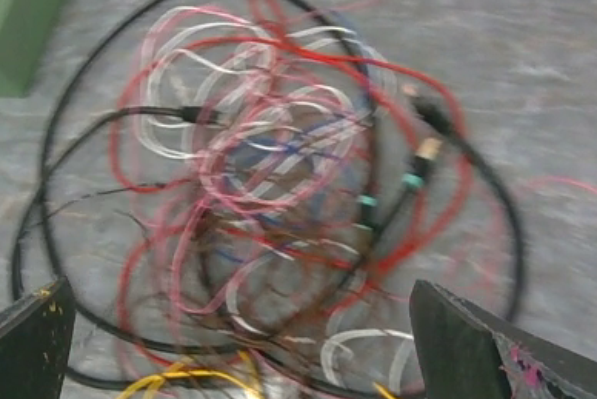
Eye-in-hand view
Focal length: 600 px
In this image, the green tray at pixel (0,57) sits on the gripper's left.
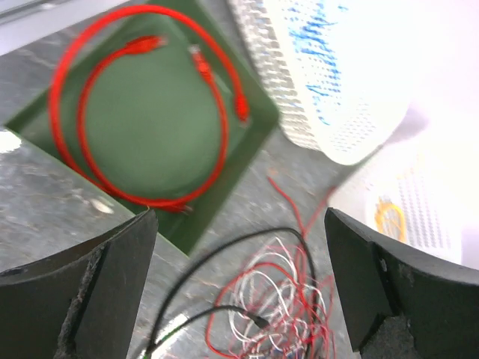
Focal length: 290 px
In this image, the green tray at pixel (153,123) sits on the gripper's left.
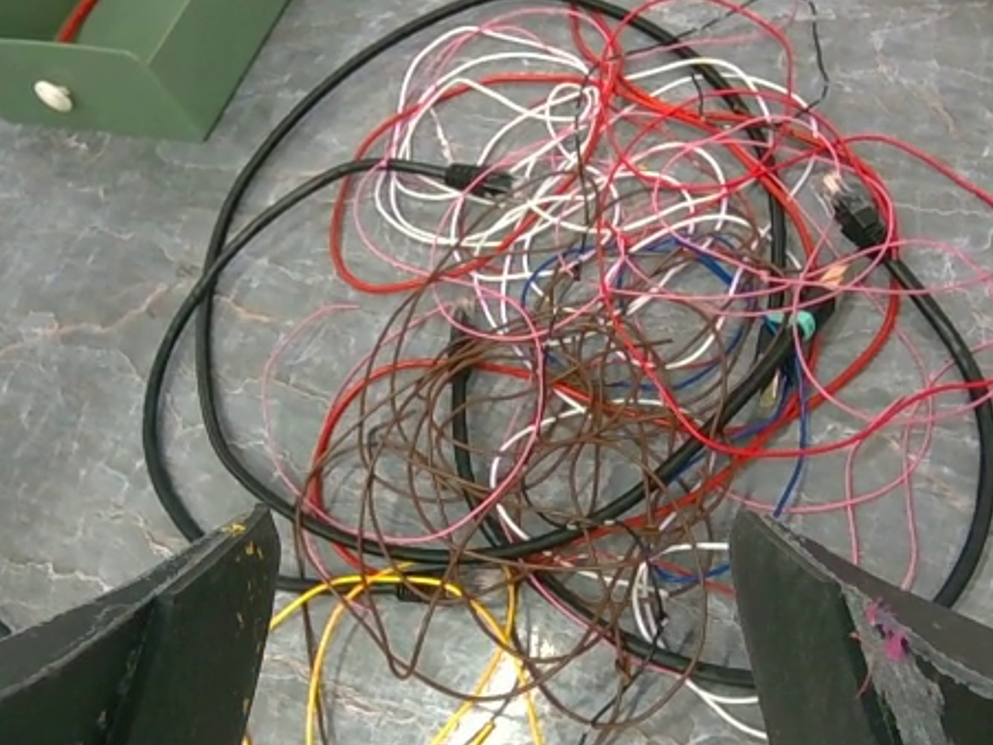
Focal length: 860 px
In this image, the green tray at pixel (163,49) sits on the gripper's left.
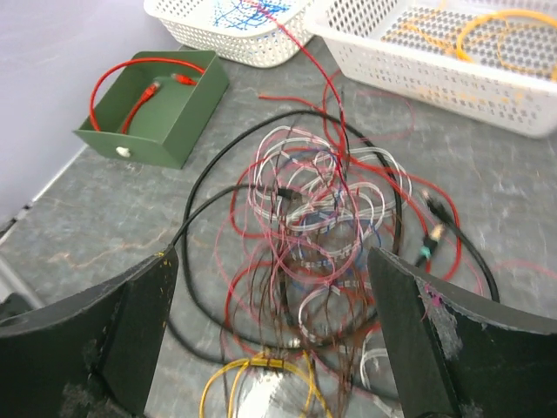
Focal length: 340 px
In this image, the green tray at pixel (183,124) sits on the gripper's left.
